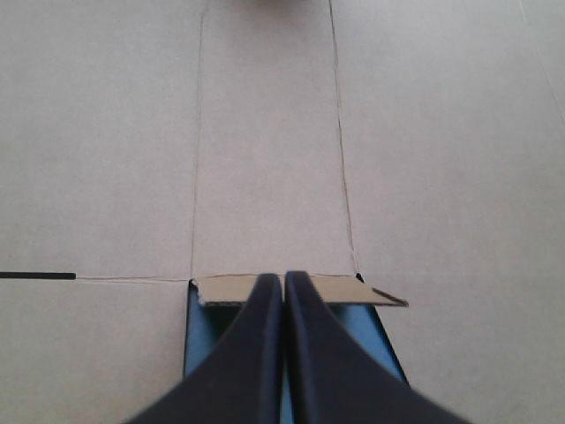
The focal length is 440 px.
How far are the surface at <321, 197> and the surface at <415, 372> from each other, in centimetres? 12.2 cm
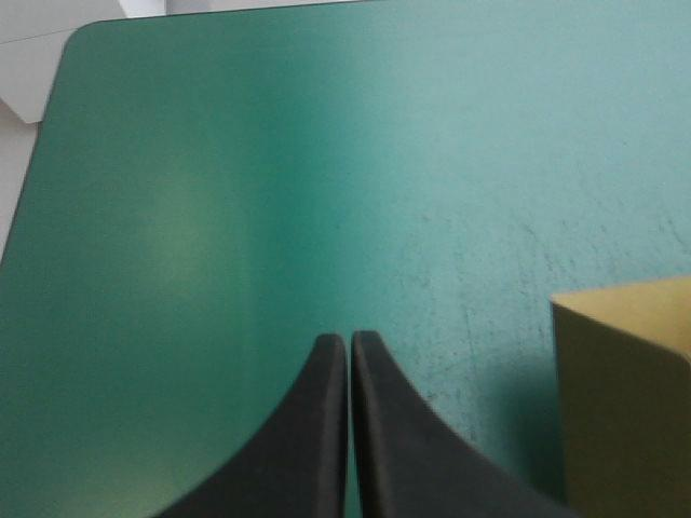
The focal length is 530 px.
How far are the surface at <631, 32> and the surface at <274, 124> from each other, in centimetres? 31.6 cm
